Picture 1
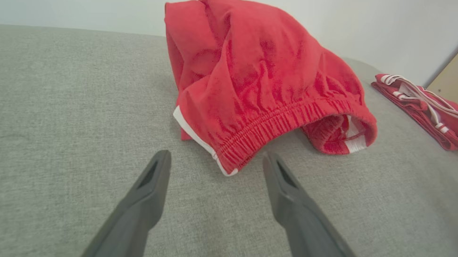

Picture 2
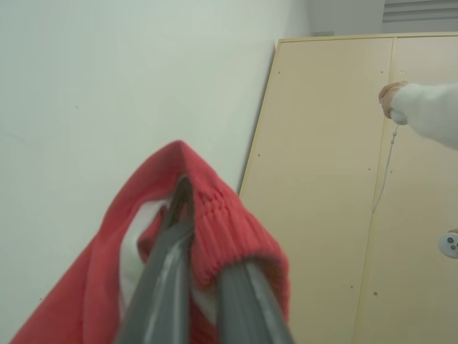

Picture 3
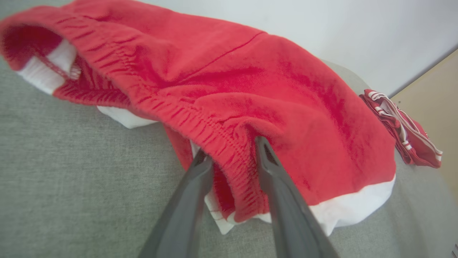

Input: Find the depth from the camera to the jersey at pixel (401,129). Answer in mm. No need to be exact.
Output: That's 312 mm.
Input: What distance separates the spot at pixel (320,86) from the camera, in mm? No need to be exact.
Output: 157 mm or so.
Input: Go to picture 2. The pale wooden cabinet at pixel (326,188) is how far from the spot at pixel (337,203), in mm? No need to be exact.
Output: I'd say 56 mm.
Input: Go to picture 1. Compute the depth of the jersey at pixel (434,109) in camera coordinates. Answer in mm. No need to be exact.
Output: That's 368 mm.
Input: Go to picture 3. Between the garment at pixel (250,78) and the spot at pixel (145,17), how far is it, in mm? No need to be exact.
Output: About 85 mm.
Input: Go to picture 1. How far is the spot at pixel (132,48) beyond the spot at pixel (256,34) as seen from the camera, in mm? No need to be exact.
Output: About 135 mm further away.
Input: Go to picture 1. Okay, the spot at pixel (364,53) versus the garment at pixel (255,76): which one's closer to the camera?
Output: The garment at pixel (255,76) is nearer the lens.
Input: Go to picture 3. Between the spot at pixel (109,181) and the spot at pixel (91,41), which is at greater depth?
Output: Looks like the spot at pixel (109,181).
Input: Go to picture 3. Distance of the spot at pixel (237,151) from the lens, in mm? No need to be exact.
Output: The camera is 100 mm from the spot at pixel (237,151).
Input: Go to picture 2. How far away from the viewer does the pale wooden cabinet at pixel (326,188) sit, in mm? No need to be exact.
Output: About 969 mm from the camera.
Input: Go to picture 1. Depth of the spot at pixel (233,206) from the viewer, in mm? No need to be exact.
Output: It's about 158 mm away.
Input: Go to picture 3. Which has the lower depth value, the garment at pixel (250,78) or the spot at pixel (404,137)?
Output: Should be the garment at pixel (250,78).
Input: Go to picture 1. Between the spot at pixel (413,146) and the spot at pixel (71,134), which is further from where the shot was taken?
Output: Probably the spot at pixel (413,146).
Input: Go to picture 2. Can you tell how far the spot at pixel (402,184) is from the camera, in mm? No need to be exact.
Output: It's about 918 mm away.
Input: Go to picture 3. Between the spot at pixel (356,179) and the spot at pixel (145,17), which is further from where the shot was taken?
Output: That's the spot at pixel (356,179).
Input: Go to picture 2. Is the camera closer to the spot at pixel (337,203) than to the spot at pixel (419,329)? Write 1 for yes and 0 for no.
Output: 0
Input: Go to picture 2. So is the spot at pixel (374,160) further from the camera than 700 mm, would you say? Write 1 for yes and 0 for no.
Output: 1
